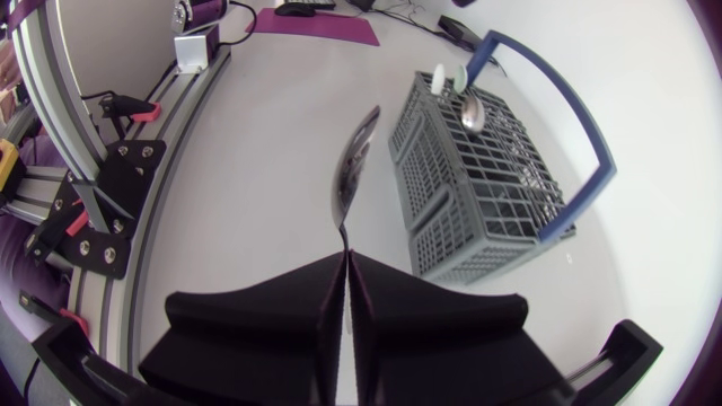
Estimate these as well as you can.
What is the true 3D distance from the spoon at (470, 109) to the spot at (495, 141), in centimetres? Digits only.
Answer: 4.6
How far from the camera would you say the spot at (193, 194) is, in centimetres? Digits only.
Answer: 25.0
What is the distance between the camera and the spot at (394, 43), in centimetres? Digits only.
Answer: 63.3
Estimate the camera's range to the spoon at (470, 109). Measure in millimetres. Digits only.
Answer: 209
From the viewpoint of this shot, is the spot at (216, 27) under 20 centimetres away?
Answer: no
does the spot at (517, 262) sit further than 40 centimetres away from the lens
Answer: no
